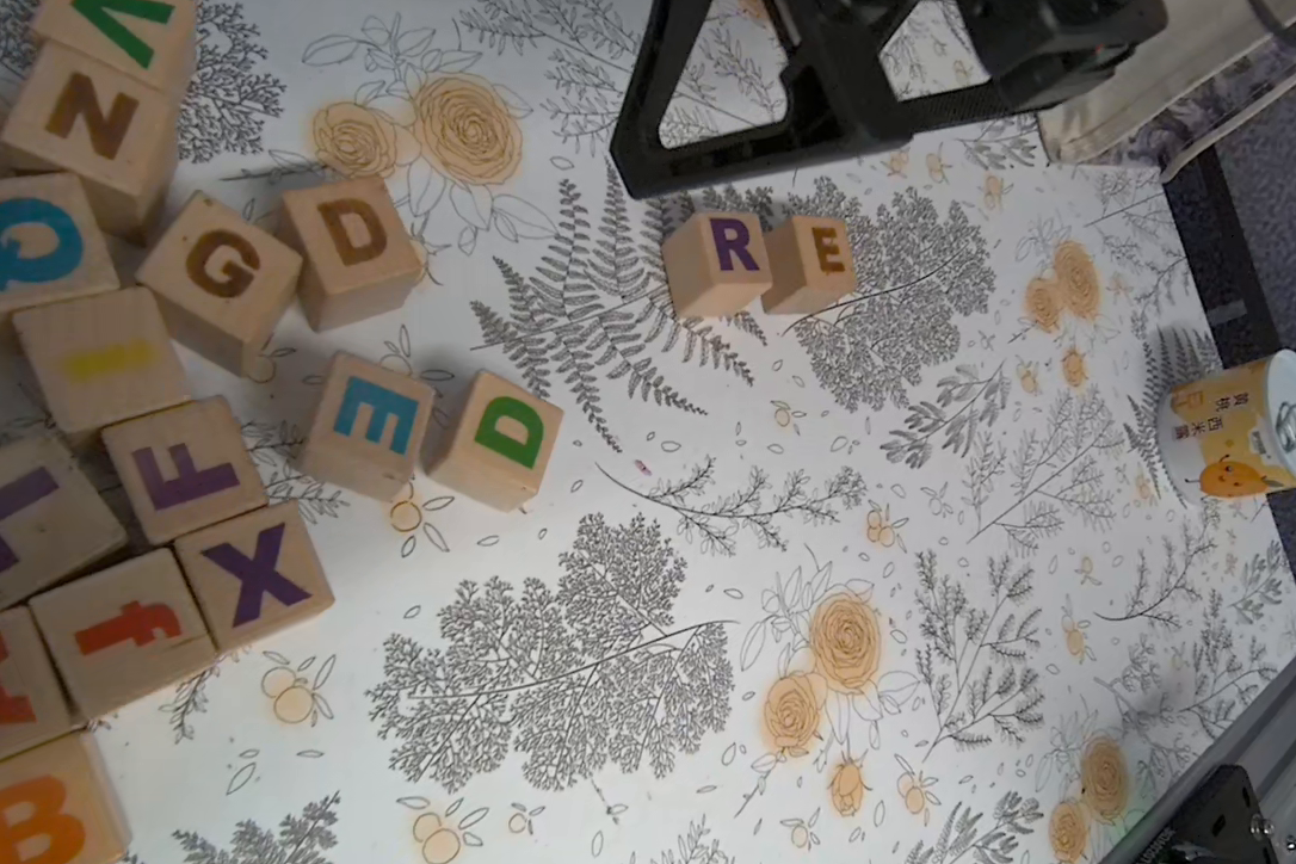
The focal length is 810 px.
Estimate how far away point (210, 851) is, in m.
0.217
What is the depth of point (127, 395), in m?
0.199
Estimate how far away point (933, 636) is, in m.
0.369
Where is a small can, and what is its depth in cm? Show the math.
Pixel: (1246, 421)
Opposite edges: (1231, 368), (1257, 494)
Size in the image = sqrt((1257 - 1231)^2 + (494 - 368)^2) = 129 px
Real size ≈ 7.0 cm
Depth = focal length * real size / size in the image = 810 * 7.0 / 129 = 44.0 cm
